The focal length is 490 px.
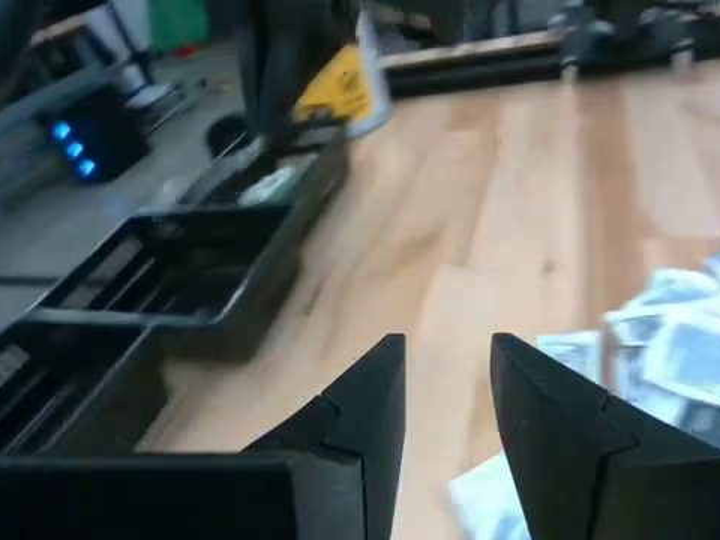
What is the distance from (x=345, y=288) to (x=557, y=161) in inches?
8.18

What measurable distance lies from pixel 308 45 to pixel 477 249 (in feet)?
0.547

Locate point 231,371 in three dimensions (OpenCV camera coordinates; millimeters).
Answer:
(-78, 63, 309)

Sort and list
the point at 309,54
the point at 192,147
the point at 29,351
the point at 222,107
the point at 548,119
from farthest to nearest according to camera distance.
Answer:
the point at 222,107
the point at 192,147
the point at 548,119
the point at 29,351
the point at 309,54

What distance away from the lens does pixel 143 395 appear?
275 millimetres

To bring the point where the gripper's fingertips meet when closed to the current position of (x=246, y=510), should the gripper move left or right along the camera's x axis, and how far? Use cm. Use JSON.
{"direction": "left", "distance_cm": 2.9}

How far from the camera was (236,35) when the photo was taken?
0.826ft

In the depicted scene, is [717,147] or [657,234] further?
[717,147]

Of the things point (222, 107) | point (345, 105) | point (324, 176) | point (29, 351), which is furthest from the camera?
point (222, 107)

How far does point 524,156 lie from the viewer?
1.349ft

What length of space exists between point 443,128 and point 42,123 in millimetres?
3302

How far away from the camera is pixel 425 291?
0.313 meters

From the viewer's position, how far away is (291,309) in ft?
1.111

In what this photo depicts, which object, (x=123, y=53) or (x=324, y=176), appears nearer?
(x=324, y=176)

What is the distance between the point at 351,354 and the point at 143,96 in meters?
4.339

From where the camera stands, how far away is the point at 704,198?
302mm

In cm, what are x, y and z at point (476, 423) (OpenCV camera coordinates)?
(5.6, 7.4, 22.9)

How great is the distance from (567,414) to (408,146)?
1.477 ft

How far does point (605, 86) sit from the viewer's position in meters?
0.476

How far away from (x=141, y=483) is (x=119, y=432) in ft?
0.857

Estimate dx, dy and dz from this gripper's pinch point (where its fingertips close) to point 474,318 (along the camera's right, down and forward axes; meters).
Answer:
(0.047, 0.009, 0.174)

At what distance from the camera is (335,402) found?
0.072 m

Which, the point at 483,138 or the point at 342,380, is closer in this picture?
the point at 342,380

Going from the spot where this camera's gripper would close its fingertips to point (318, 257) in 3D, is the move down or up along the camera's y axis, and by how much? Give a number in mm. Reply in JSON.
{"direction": "up", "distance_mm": 30}

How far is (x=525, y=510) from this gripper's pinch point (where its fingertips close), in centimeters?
3.5

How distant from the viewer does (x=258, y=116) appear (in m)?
0.272

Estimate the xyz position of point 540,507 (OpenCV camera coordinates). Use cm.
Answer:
(2.9, 3.9, 7.6)
